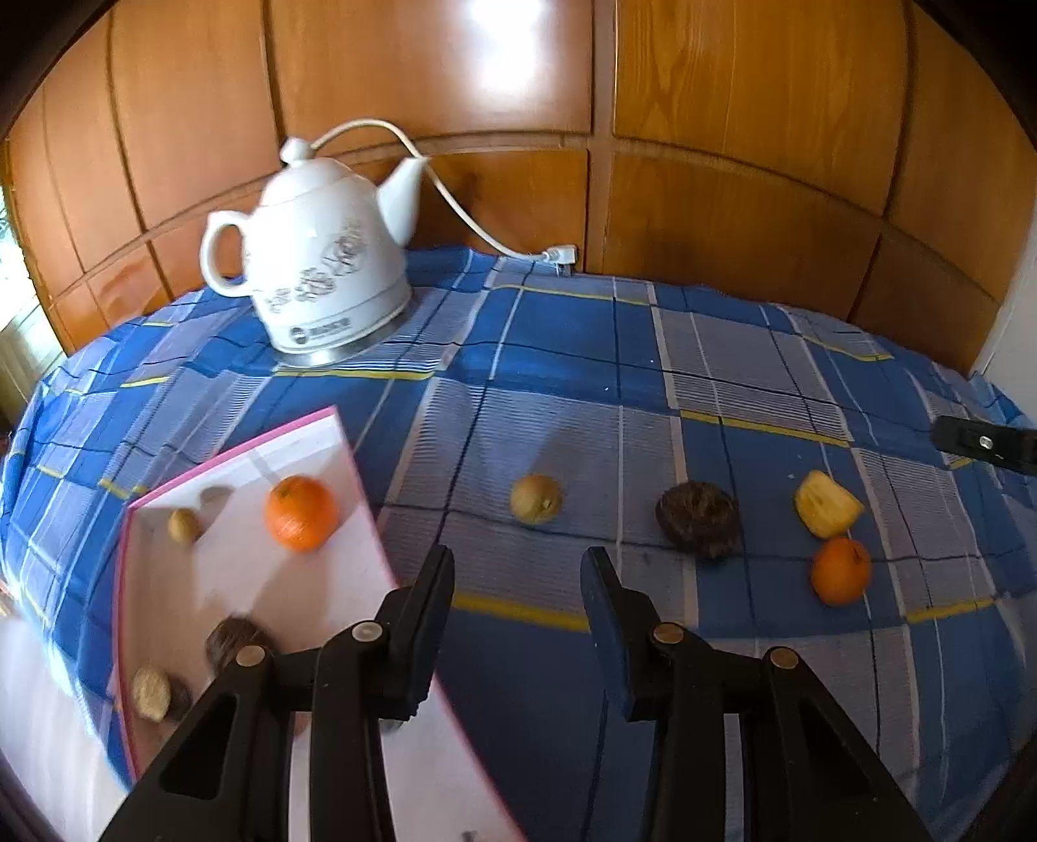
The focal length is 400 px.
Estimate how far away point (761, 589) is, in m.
0.18
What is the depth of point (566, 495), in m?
0.22
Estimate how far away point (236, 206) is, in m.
0.39
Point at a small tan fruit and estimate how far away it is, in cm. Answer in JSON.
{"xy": [183, 525], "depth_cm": 18.7}
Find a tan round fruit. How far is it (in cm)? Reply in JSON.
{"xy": [535, 497], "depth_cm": 19.6}
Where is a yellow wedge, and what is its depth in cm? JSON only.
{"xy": [828, 513], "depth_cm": 18.7}
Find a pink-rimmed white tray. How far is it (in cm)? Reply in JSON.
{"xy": [352, 542], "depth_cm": 20.1}
